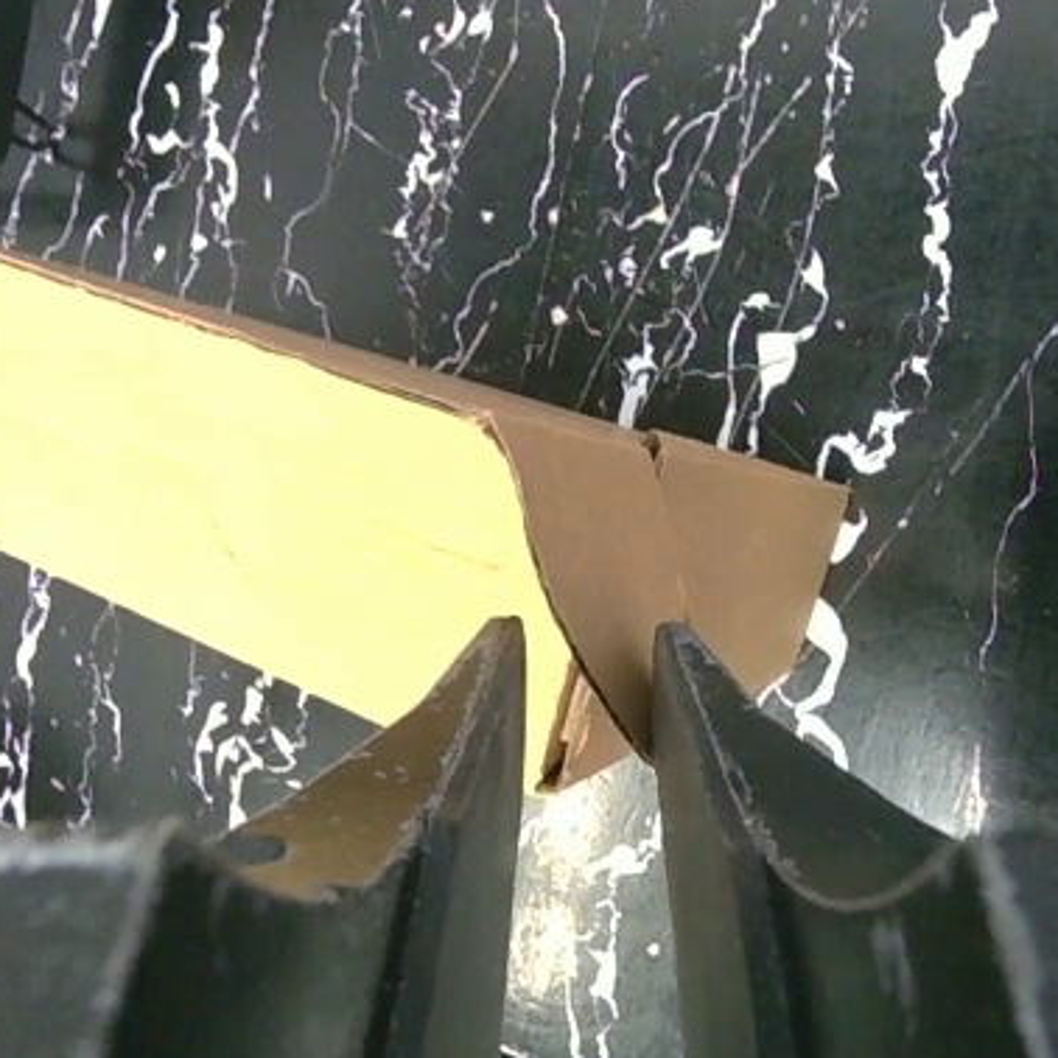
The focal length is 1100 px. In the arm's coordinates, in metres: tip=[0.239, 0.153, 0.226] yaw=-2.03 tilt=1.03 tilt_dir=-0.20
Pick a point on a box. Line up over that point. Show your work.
Box: at (323, 510)
Where the gripper would land: (594, 638)
Error right in the picture ≈ -0.064 m
Error up in the picture ≈ 0.022 m
Picture right, in the arm's axes = (cos(yaw), sin(yaw)) = (cos(-2.03), sin(-2.03)) = (-0.443, -0.896)
Picture up, in the arm's axes = (-sin(yaw), cos(yaw)) = (0.896, -0.443)
Move = error right * picture right + error up * picture up = -0.064 * (-0.443, -0.896) + 0.022 * (0.896, -0.443) = (0.048, 0.048) m
New position = tip + move = (0.239, 0.153) + (0.048, 0.048) = (0.287, 0.201) m
Length of the move = sqrt(0.048^2 + 0.048^2) = 0.068 m
Already lined up (within 0.02 m)? 0.068 >= 0.02, so no
